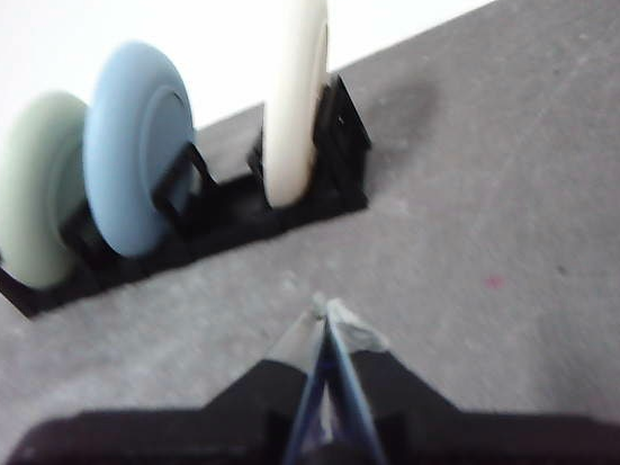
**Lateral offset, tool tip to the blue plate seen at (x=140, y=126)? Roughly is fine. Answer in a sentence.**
Lining my fingers up with the blue plate takes a sideways move of 15 centimeters left.

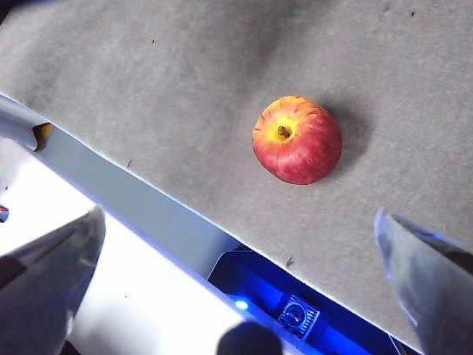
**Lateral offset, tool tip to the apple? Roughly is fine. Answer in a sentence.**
Lining my fingers up with the apple takes a sideways move of 4 centimeters right.

